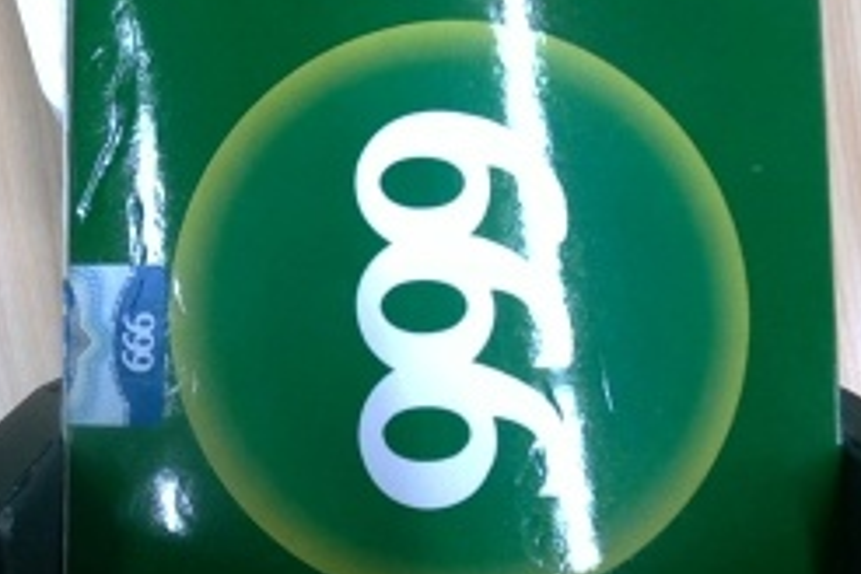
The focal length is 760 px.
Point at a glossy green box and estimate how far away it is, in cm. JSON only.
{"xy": [456, 453], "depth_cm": 7.5}
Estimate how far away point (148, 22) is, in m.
0.076
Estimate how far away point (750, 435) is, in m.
0.076
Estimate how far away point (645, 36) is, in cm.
7.6
